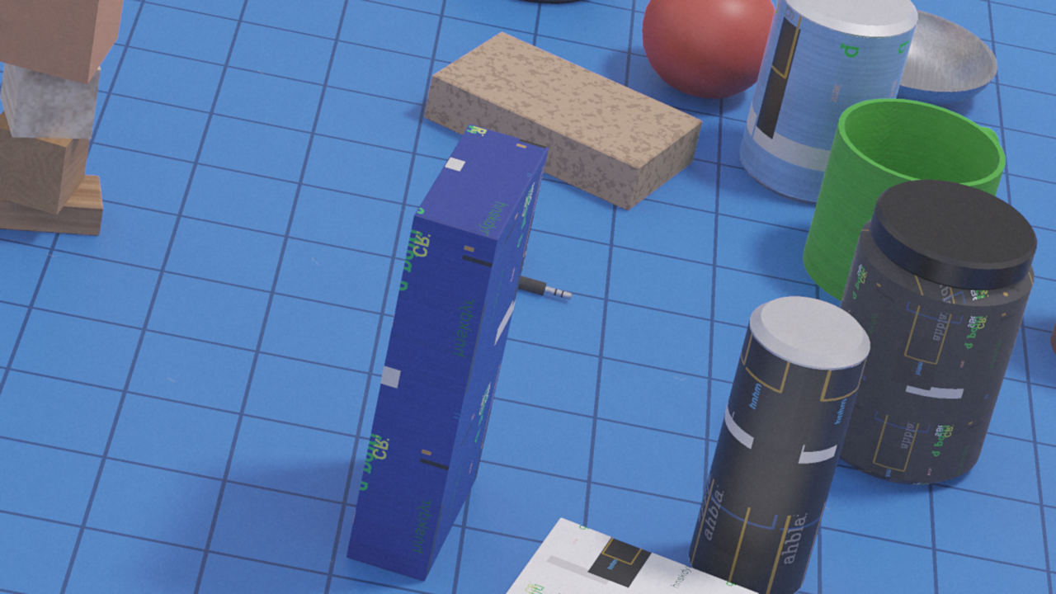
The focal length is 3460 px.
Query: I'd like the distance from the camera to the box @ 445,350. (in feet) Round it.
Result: 5 feet
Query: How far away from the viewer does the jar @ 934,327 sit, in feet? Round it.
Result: 5 feet
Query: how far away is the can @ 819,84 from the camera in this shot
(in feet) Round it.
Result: 6 feet
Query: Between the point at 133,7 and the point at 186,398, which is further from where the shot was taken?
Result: the point at 133,7
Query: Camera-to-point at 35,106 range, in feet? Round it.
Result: 5 feet
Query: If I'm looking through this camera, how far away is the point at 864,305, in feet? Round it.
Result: 5 feet
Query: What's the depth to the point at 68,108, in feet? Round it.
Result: 5 feet
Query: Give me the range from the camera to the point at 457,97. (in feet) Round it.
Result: 6 feet
